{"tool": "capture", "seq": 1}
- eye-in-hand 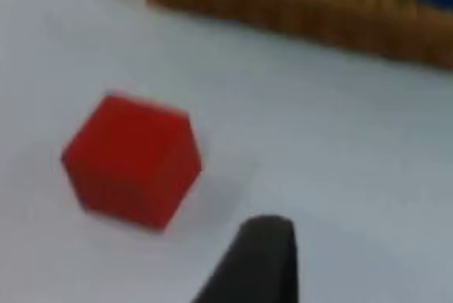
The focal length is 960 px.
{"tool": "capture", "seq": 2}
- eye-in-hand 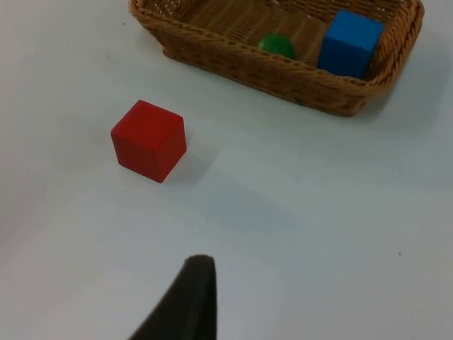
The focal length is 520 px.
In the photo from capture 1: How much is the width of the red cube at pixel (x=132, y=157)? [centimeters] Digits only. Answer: 6.9
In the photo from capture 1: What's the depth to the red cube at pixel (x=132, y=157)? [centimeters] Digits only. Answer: 47.4
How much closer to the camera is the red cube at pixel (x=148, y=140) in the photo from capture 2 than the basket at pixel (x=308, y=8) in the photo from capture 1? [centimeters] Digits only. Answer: 10.2
